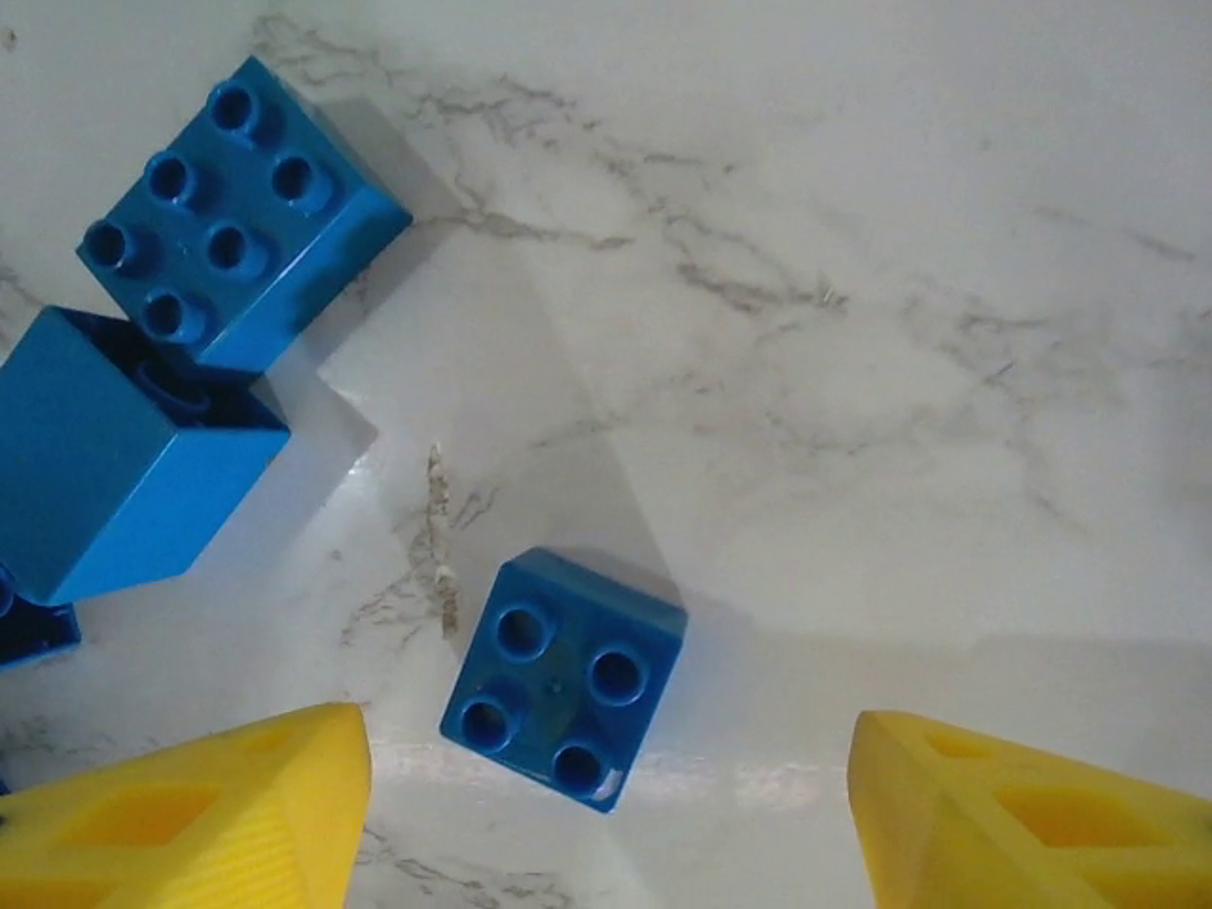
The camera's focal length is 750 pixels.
Prompt: Please work out how wide the blue lego at pixel <574, 652> is. Answer in a sentence.
Response: In reality, the blue lego at pixel <574, 652> is 3.0 centimetres wide.

Prompt: how far is the blue brick at pixel <247, 226> from the blue lego at pixel <574, 652> in real life
Answer in a sentence.
Response: The 3D distance between the blue lego at pixel <574, 652> and the blue brick at pixel <247, 226> comes to 8.8 centimetres.

